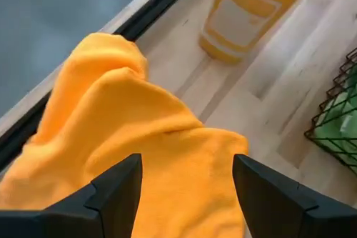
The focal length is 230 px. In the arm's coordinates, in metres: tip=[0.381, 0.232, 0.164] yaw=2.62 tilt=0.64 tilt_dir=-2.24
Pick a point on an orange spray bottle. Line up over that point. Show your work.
Orange spray bottle: pixel (239, 27)
Where the gripper would land: (163, 181)
Gap right in the image ~ 0.079 m
Gap up in the image ~ 0.164 m
Image right, in the arm's axes = (cos(yaw), sin(yaw)) = (cos(2.62), sin(2.62)) = (-0.867, 0.498)
Image up, in the arm's axes = (-sin(yaw), cos(yaw)) = (-0.498, -0.867)
Move = gap right * image right + gap up * image up = 0.079 * (-0.867, 0.498) + 0.164 * (-0.498, -0.867) = (-0.150, -0.103) m
Target = tip + move = (0.381, 0.232) + (-0.150, -0.103) = (0.231, 0.129) m
Distance to move = sqrt((-0.150)**2 + (-0.103)**2) = 0.182 m
Lined up before moving (within 0.02 m)? 0.182 >= 0.02, so no
